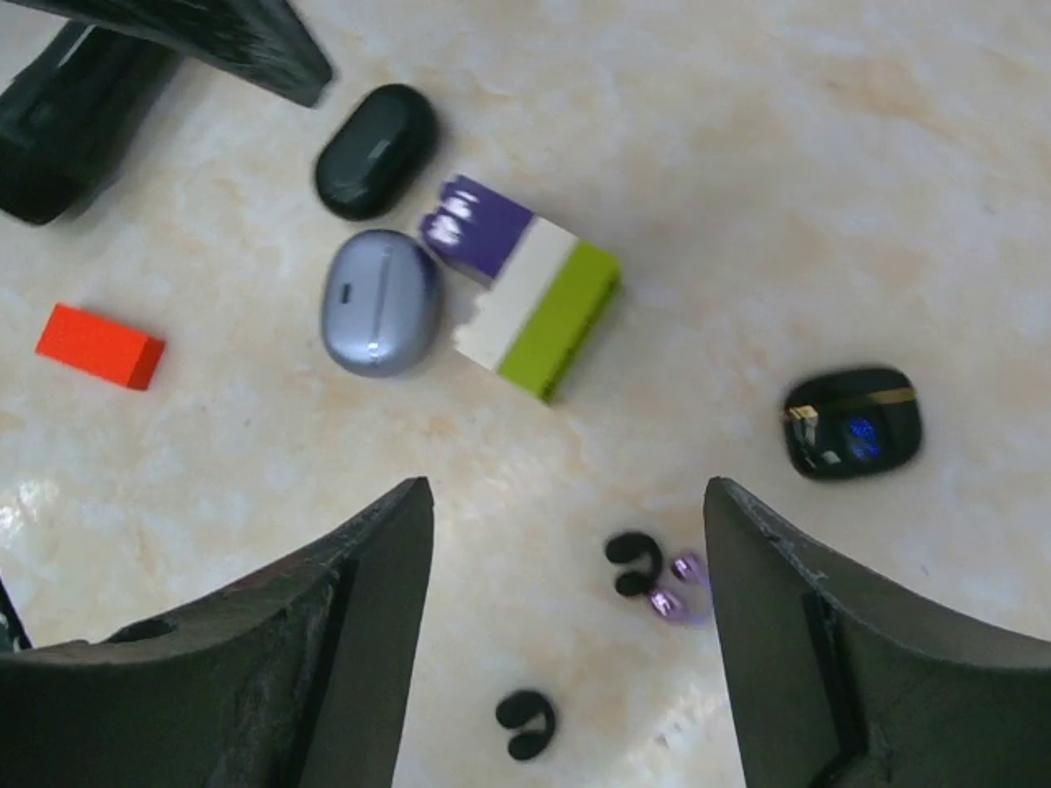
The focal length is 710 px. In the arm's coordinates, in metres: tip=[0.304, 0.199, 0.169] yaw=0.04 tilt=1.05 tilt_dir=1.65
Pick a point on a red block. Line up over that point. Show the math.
Red block: pixel (99, 347)
Where the gripper would land: (601, 512)
Offset right in the image ≈ -0.227 m
Offset up in the image ≈ 0.072 m
Image right, in the arm's axes = (cos(yaw), sin(yaw)) = (cos(0.04), sin(0.04)) = (0.999, 0.040)
Image up, in the arm's axes = (-sin(yaw), cos(yaw)) = (-0.040, 0.999)
Move = offset right × image right + offset up × image up = -0.227 × (0.999, 0.040) + 0.072 × (-0.040, 0.999) = (-0.230, 0.063) m
New position = tip + move = (0.304, 0.199) + (-0.230, 0.063) = (0.074, 0.262) m
Distance to move = √((-0.230)² + 0.063²) = 0.238 m
Already lined up (within 0.02 m)? 0.238 ≥ 0.02, so no
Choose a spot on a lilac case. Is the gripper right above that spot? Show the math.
Lilac case: pixel (380, 301)
Where the gripper would land: (601, 512)
Offset right in the image ≈ -0.091 m
Offset up in the image ≈ 0.086 m
Image right, in the arm's axes = (cos(yaw), sin(yaw)) = (cos(0.04), sin(0.04)) = (0.999, 0.040)
Image up, in the arm's axes = (-sin(yaw), cos(yaw)) = (-0.040, 0.999)
Move = offset right × image right + offset up × image up = -0.091 × (0.999, 0.040) + 0.086 × (-0.040, 0.999) = (-0.094, 0.082) m
New position = tip + move = (0.304, 0.199) + (-0.094, 0.082) = (0.210, 0.281) m
Distance to move = √((-0.094)² + 0.082²) = 0.125 m
Lined up (within 0.02 m)? 0.125 ≥ 0.02, so no
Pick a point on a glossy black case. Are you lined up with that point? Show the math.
Glossy black case: pixel (853, 422)
Where the gripper would land: (601, 512)
Offset right in the image ≈ 0.099 m
Offset up in the image ≈ 0.033 m
Image right, in the arm's axes = (cos(yaw), sin(yaw)) = (cos(0.04), sin(0.04)) = (0.999, 0.040)
Image up, in the arm's axes = (-sin(yaw), cos(yaw)) = (-0.040, 0.999)
Move = offset right × image right + offset up × image up = 0.099 × (0.999, 0.040) + 0.033 × (-0.040, 0.999) = (0.098, 0.037) m
New position = tip + move = (0.304, 0.199) + (0.098, 0.037) = (0.402, 0.236) m
Distance to move = √(0.098² + 0.037²) = 0.105 m
Lined up (within 0.02 m)? 0.105 ≥ 0.02, so no
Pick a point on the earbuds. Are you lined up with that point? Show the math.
Earbuds: pixel (634, 562)
Where the gripper would land: (601, 512)
Offset right in the image ≈ 0.014 m
Offset up in the image ≈ -0.021 m
Image right, in the arm's axes = (cos(yaw), sin(yaw)) = (cos(0.04), sin(0.04)) = (0.999, 0.040)
Image up, in the arm's axes = (-sin(yaw), cos(yaw)) = (-0.040, 0.999)
Move = offset right × image right + offset up × image up = 0.014 × (0.999, 0.040) + (-0.021) × (-0.040, 0.999) = (0.015, -0.020) m
New position = tip + move = (0.304, 0.199) + (0.015, -0.020) = (0.319, 0.179) m
Distance to move = √(0.015² + (-0.020)²) = 0.025 m
Lined up (within 0.02 m)? 0.025 ≥ 0.02, so no
